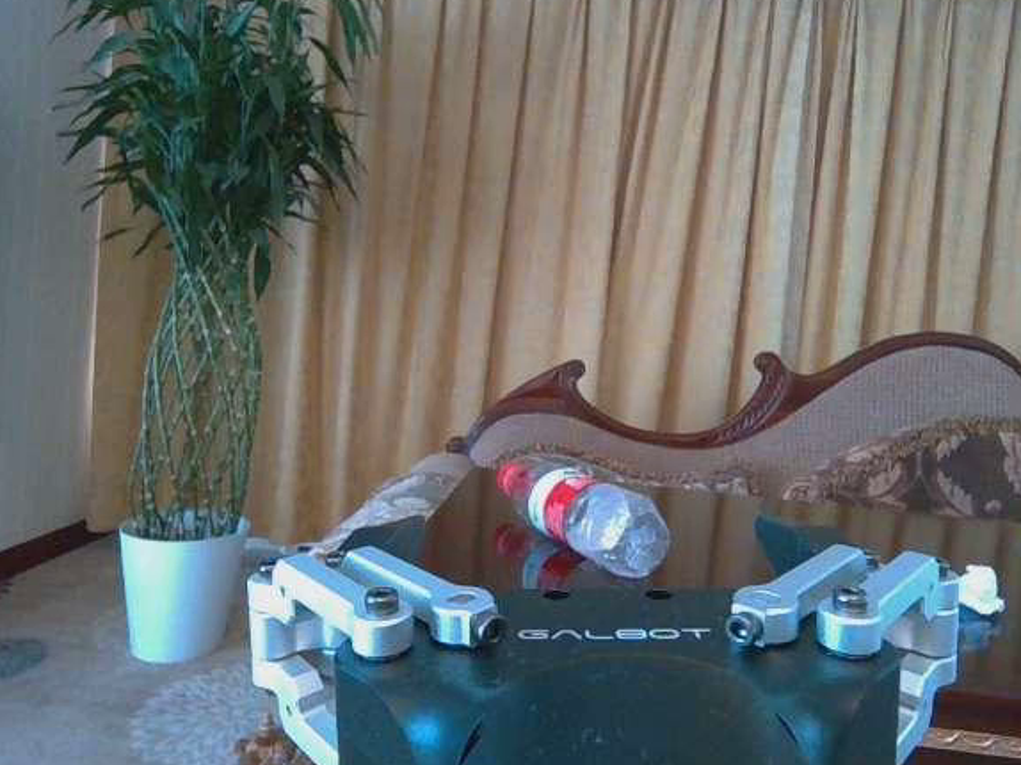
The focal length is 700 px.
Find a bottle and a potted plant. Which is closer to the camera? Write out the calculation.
Bottle: at (602, 518), depth ≈ 54.3 cm
Potted plant: at (207, 107), depth ≈ 174.1 cm
Compare the depths: 54.3 < 174.1
Closer to the camera: bottle
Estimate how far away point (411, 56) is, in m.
2.51
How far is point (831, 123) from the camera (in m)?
2.51
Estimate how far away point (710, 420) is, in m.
2.51
